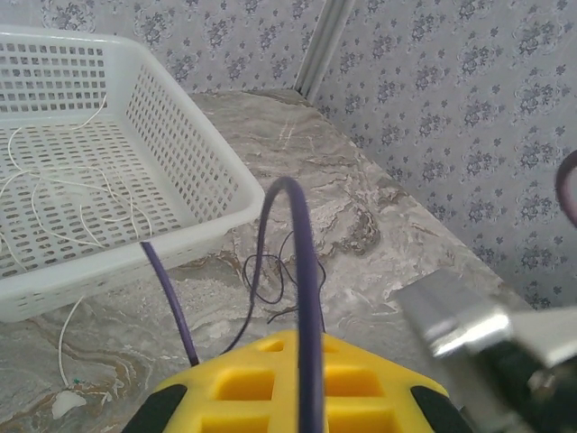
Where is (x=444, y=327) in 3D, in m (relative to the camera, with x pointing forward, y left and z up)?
(0.104, -0.045, -0.033)

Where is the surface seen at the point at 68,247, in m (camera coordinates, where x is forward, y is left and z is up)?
(0.347, 0.223, -0.030)

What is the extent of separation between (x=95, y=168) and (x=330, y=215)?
0.320 meters

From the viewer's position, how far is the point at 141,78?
1.527 feet

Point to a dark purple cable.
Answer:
(308,271)

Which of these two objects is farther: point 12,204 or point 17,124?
point 17,124

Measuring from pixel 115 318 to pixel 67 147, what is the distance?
0.798ft

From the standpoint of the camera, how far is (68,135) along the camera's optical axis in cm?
45.0

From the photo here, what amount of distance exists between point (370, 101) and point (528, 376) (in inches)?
28.37

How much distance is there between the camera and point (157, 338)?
0.323 metres

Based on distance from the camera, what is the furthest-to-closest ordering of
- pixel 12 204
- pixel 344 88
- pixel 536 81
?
pixel 344 88, pixel 536 81, pixel 12 204

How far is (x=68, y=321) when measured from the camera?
0.306m

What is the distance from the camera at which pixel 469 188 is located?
0.645 meters

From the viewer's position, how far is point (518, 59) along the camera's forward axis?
540mm

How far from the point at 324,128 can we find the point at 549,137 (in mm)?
382

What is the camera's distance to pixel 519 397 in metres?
0.094

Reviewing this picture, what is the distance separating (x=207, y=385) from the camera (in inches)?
2.51

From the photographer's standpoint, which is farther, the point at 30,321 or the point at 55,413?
the point at 30,321
